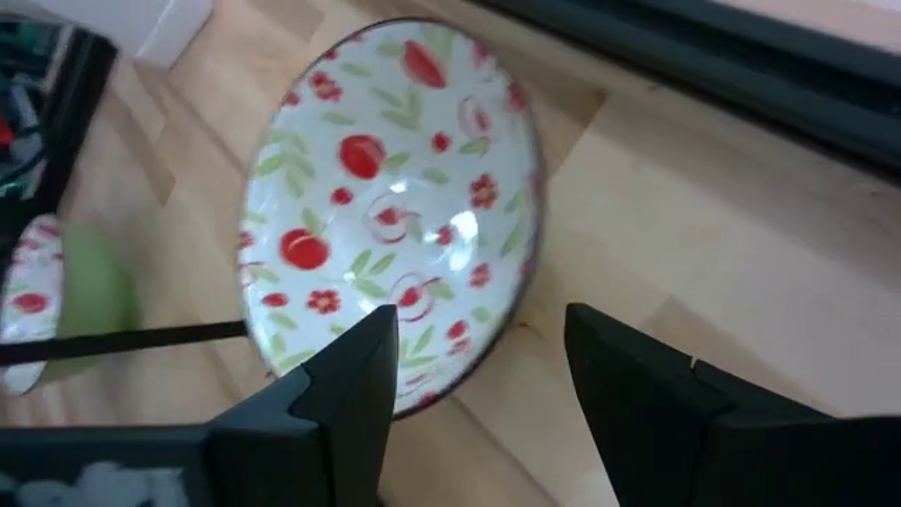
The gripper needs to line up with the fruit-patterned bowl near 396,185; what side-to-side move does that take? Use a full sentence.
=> Measured sideways from the fingers, the position of the fruit-patterned bowl near 396,185 is 3.1cm to the left.
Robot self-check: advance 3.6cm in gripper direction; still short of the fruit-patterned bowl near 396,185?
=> yes
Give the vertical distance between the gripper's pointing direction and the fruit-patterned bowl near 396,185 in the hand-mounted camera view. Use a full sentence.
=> In end-effector coordinates, the vertical delta from the gripper's pointing axis to the fruit-patterned bowl near 396,185 is 1.5cm up.
